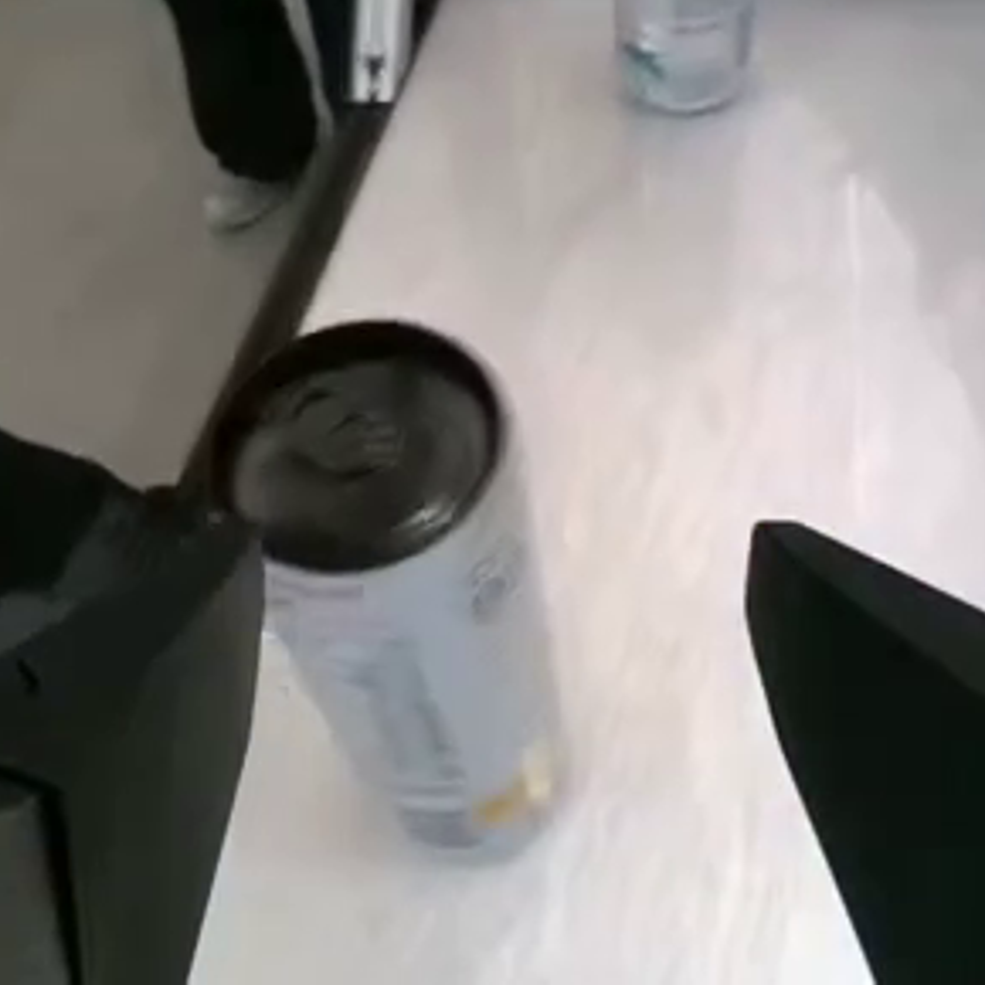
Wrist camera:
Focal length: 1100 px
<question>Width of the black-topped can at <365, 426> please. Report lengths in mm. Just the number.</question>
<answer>49</answer>
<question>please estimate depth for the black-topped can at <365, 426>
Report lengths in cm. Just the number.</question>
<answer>19.3</answer>
